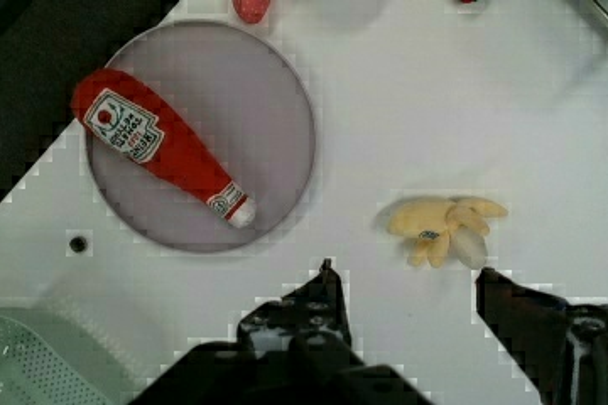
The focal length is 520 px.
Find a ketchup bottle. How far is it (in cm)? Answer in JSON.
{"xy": [159, 147], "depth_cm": 50.3}
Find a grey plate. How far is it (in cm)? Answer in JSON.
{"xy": [282, 102], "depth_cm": 57.2}
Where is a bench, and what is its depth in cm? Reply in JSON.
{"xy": [553, 152], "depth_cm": 59.7}
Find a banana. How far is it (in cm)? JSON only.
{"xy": [445, 228], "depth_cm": 56.4}
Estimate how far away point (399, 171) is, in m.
0.586
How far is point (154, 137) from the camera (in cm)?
50.2
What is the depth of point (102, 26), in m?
1.328
